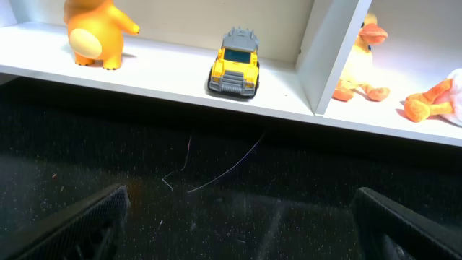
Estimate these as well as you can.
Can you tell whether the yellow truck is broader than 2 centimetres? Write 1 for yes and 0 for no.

1

